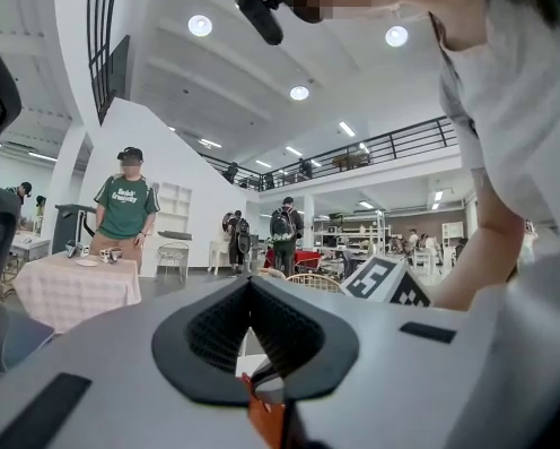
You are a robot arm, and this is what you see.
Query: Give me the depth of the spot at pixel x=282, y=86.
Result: About 438 cm
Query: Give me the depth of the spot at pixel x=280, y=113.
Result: About 543 cm
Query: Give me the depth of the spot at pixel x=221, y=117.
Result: About 534 cm
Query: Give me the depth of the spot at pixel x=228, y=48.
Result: About 293 cm
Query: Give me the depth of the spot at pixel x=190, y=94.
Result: About 411 cm
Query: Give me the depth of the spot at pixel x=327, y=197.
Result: About 548 cm
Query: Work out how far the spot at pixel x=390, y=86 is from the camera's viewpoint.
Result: About 388 cm
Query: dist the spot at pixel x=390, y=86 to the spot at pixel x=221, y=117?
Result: About 588 cm
